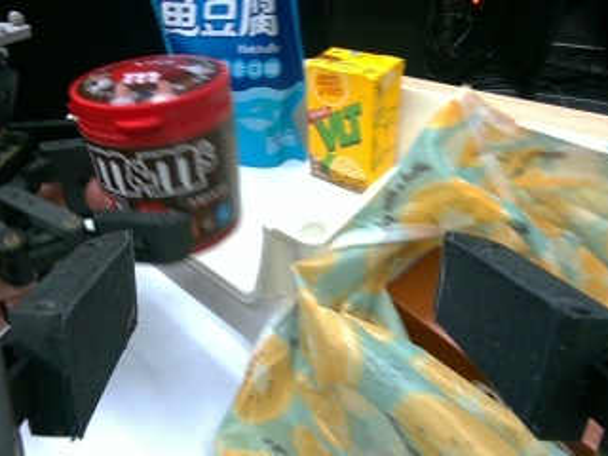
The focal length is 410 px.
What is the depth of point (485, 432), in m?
0.141
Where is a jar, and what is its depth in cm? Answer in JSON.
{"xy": [156, 143], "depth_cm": 16.2}
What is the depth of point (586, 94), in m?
1.608
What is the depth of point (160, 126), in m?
0.158
